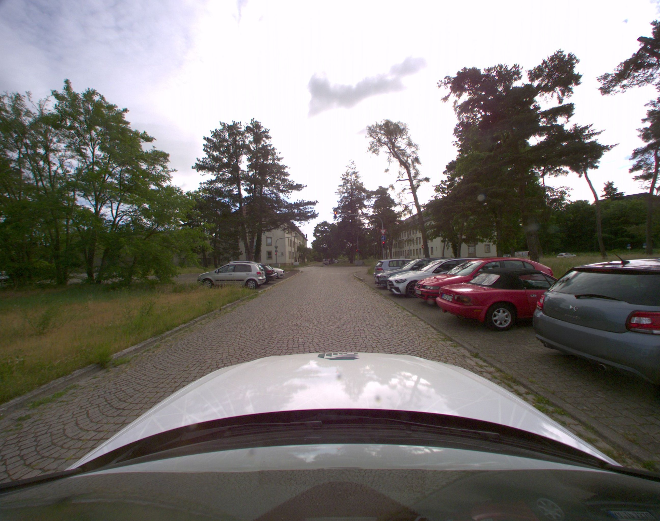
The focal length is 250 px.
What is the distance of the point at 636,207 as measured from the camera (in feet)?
232

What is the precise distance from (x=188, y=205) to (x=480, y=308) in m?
12.6

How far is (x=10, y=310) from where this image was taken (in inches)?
305

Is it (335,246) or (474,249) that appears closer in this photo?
(335,246)

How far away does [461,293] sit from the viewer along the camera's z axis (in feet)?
17.5

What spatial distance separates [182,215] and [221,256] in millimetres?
54327

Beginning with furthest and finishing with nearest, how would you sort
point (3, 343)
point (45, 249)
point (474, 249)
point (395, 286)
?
1. point (474, 249)
2. point (45, 249)
3. point (395, 286)
4. point (3, 343)

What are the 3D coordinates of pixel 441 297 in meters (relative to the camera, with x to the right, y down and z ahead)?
(2.64, 0.94, 6.12)

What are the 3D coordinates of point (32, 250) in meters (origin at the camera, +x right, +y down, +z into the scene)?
(-14.61, -0.42, 11.94)

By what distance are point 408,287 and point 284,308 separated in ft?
15.8

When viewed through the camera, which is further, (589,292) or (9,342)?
(9,342)

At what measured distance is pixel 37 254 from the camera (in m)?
11.2

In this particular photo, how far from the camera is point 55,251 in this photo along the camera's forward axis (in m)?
12.9

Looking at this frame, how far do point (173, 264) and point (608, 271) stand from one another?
14.4m

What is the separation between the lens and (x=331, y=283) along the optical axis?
635 inches

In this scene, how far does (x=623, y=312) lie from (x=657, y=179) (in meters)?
55.2

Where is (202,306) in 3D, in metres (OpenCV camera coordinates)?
(-4.37, 1.54, 8.17)

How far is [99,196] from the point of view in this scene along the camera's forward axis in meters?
13.2

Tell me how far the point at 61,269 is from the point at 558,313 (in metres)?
19.3

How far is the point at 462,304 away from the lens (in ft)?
17.3

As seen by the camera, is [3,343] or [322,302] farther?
[322,302]

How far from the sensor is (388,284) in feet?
34.4

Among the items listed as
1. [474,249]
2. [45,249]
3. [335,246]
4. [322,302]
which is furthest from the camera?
[474,249]
